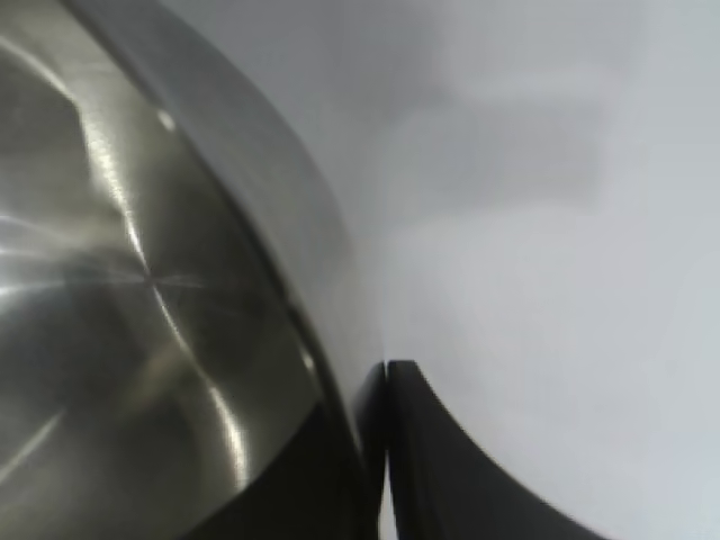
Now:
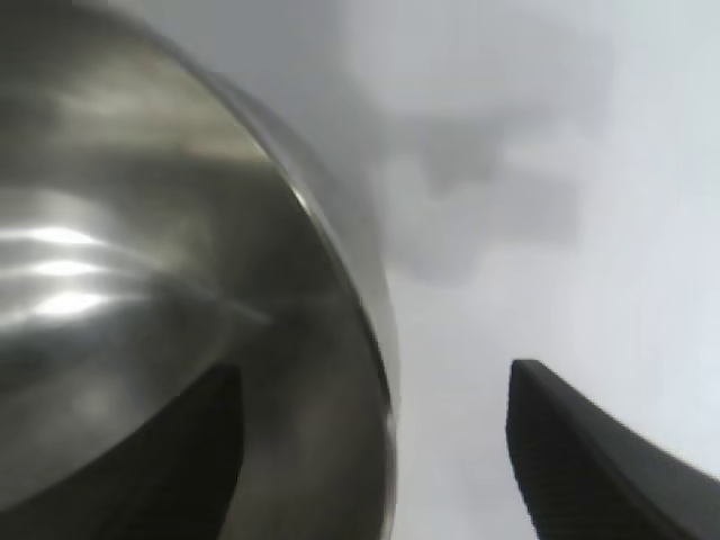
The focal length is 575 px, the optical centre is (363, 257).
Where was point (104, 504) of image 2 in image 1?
on the gripper
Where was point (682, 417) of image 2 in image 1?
[495, 291]
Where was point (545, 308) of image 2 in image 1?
[397, 201]
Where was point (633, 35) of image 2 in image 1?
out of view
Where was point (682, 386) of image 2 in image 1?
[495, 265]
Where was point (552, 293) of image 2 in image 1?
[403, 188]
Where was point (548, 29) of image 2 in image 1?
out of view
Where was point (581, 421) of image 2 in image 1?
on the gripper
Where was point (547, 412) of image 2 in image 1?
on the gripper
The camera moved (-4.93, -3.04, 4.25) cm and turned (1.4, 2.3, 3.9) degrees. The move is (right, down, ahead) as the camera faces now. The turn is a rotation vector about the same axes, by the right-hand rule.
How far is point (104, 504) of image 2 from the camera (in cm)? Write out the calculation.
Match in image 1: it moves with the camera, so can't triangulate
Depth by eye ≈ 7.1 cm
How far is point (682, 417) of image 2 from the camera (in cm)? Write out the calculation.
Match in image 1: (495, 291)
Lens distortion: small
With the camera's turn undone = (495, 291) rotated by (-1.4, -2.3, -3.9) degrees = (474, 297)
Shift in x = 474 − 682 = -208 px
Pixels from centre = 474 − 363 = 111 px
Depth = (focal length × move right − pixels from centre × move ahead) ÷ shift = (575 × (-4.93) − 111 × 4.25) ÷ (-208) = (-2834.75 − 471.75) ÷ (-208) = -3306.5 ÷ (-208) = 15.9 cm
